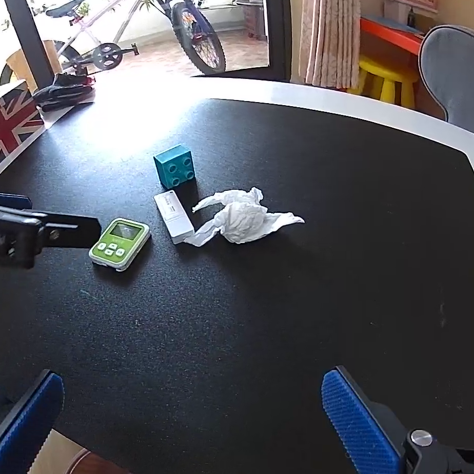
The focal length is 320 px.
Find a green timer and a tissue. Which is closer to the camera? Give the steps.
Green timer: pixel (123, 237), depth ≈ 25.7 cm
Tissue: pixel (243, 221), depth ≈ 22.7 cm
Comparison: 22.7 < 25.7
Closer: tissue
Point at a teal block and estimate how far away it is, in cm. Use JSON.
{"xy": [175, 163], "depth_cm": 27.6}
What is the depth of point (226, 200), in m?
0.240
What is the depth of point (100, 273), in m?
0.250
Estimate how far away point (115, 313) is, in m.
0.226
